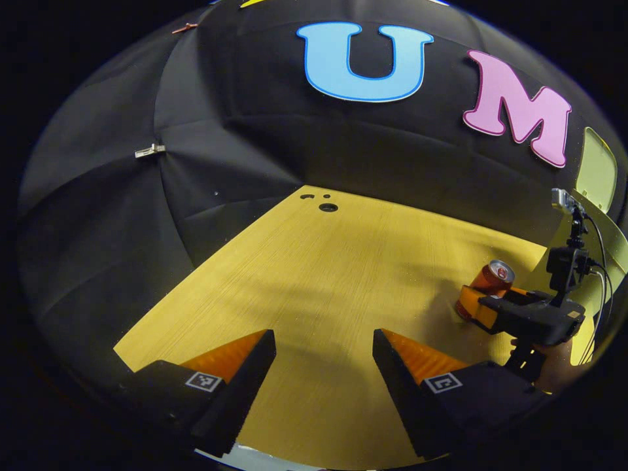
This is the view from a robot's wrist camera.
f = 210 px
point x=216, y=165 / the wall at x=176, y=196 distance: 0.172 metres
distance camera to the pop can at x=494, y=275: 0.217 metres
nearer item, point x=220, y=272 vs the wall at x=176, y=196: point x=220, y=272
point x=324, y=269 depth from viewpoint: 0.386 metres
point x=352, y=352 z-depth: 0.242 metres
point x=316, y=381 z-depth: 0.203 metres
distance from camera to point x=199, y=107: 0.467 metres
